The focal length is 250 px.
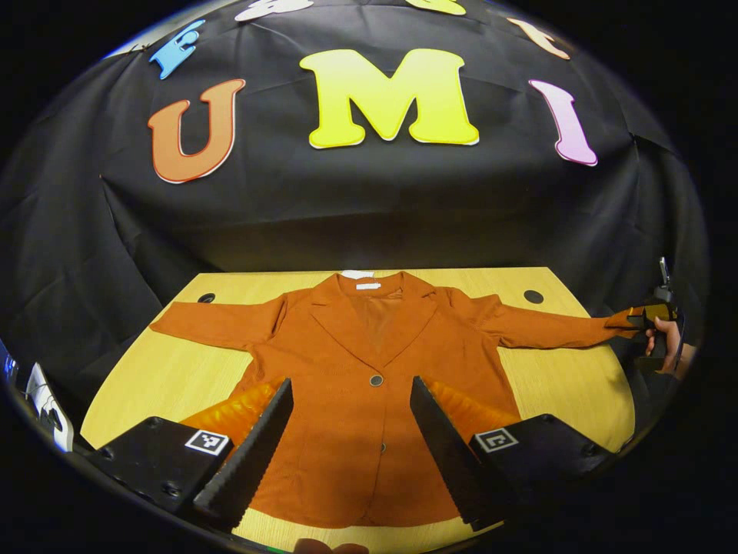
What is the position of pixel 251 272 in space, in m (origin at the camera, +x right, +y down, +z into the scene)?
(-0.342, -0.016, 0.661)

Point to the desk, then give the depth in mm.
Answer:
[172,377], 313 mm

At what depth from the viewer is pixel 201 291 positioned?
0.58m

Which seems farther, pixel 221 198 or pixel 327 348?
pixel 221 198

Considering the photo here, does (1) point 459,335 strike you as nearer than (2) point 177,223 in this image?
Yes

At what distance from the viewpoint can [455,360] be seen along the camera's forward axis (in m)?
0.37

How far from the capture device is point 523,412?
25.8 cm

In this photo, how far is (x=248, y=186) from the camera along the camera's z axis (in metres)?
0.46

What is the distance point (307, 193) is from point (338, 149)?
124 mm

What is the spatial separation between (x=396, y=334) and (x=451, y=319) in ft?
0.39

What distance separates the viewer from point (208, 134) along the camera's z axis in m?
0.38

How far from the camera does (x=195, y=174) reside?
43.0cm

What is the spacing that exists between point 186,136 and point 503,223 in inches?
31.60

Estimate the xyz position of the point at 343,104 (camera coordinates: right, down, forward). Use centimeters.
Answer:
(-4.3, -38.1, 36.3)

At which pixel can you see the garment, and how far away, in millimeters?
[365,385], 320 millimeters

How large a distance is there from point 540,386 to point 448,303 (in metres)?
0.27

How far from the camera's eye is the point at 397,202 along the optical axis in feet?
1.60

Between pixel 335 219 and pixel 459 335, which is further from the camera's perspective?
pixel 335 219

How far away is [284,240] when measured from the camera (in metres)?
0.56
